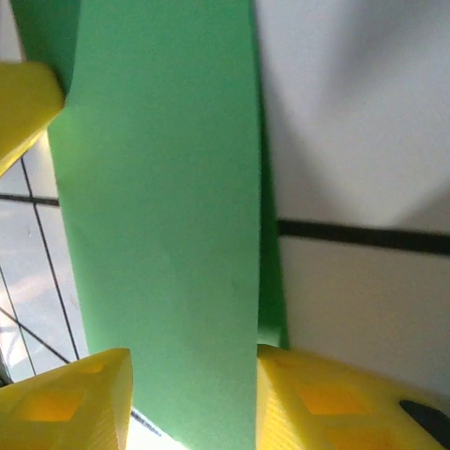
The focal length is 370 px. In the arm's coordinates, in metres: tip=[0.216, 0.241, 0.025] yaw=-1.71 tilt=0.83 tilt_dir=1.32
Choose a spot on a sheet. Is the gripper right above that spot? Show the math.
Sheet: at (160, 217)
Spot straight below the gripper: (225, 339)
Offset right in the picture ≈ -0.025 m
Offset up in the picture ≈ 0.031 m
Picture right, in the arm's axes = (cos(yaw), sin(yaw)) = (cos(-1.71), sin(-1.71)) = (-0.139, -0.990)
Picture up, in the arm's axes = (-sin(yaw), cos(yaw)) = (0.990, -0.139)
Move = offset right × picture right + offset up × picture up = -0.025 × (-0.139, -0.990) + 0.031 × (0.990, -0.139) = (0.034, 0.020) m
Target = tip + move = (0.216, 0.241) + (0.034, 0.020) = (0.250, 0.261) m
Distance to move = √(0.034² + 0.020²) = 0.039 m
Lined up (within 0.02 m)? 0.039 ≥ 0.02, so no
